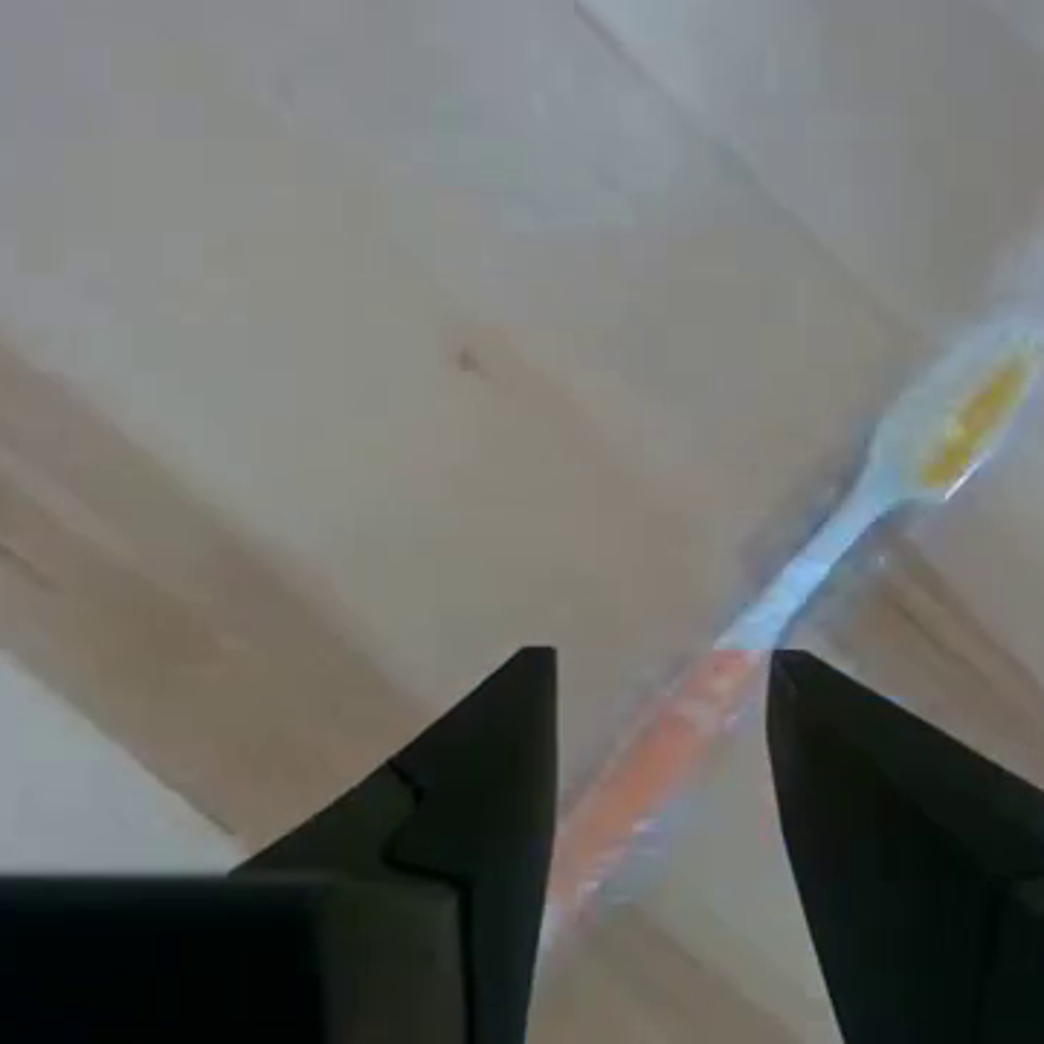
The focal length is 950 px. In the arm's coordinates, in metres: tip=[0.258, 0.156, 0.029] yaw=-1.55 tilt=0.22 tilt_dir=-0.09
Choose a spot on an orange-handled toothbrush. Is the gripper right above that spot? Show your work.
Orange-handled toothbrush: pixel (697, 706)
Going straight down, the gripper lands at: (632, 601)
Gap right in the image ≈ 0.011 m
Gap up in the image ≈ -0.017 m
Image right, in the arm's axes = (cos(yaw), sin(yaw)) = (cos(-1.55), sin(-1.55)) = (0.021, -1.000)
Image up, in the arm's axes = (-sin(yaw), cos(yaw)) = (1.000, 0.021)
Move = gap right * image right + gap up * image up = 0.011 * (0.021, -1.000) + (-0.017) * (1.000, 0.021) = (-0.017, -0.011) m
New position = tip + move = (0.258, 0.156) + (-0.017, -0.011) = (0.241, 0.145) m
Length of the move = sqrt((-0.017)^2 + (-0.011)^2) = 0.02025 m
Lined up (within 0.02 m)? 0.02025 >= 0.02, so no
